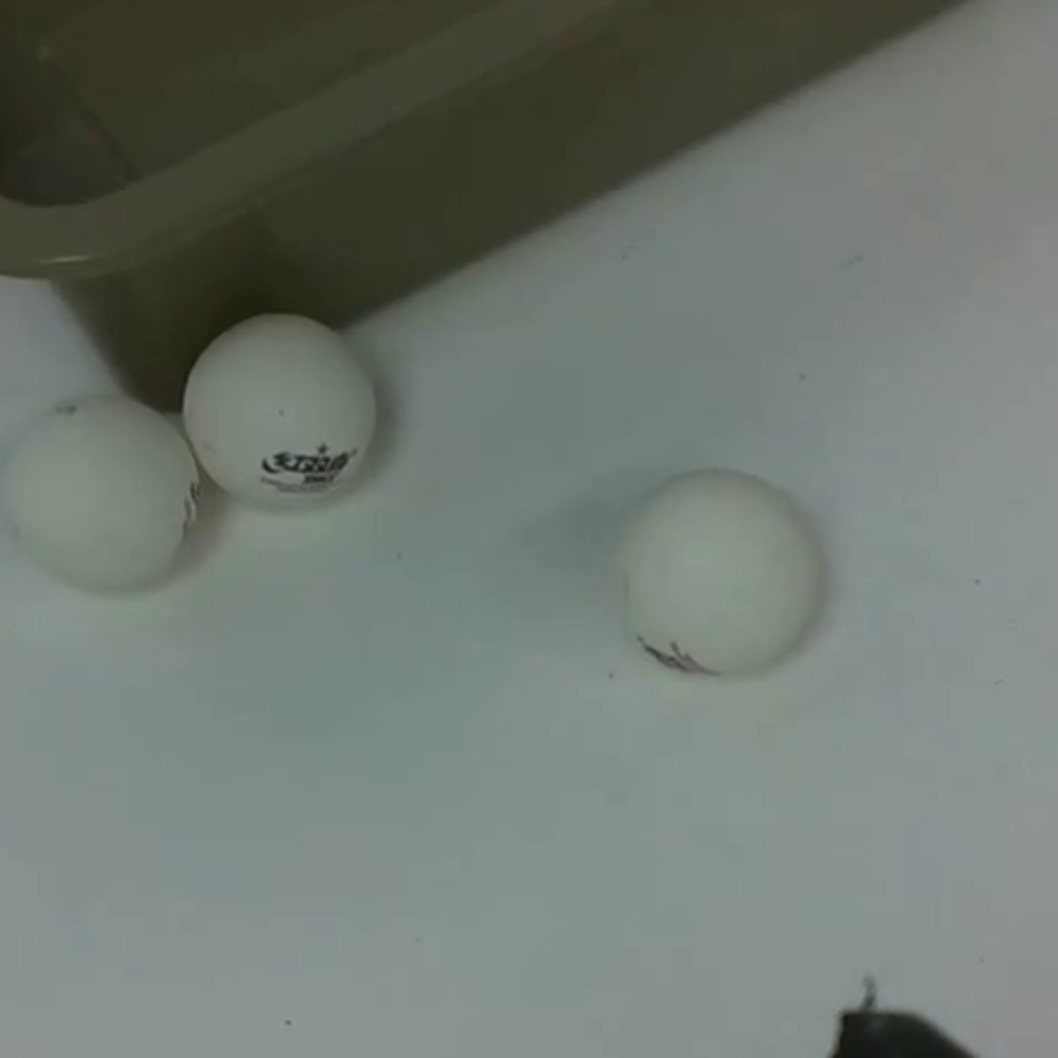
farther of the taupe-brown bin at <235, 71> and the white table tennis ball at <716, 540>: taupe-brown bin
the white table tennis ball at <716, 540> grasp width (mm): 37
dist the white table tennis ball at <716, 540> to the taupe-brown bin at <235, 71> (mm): 201
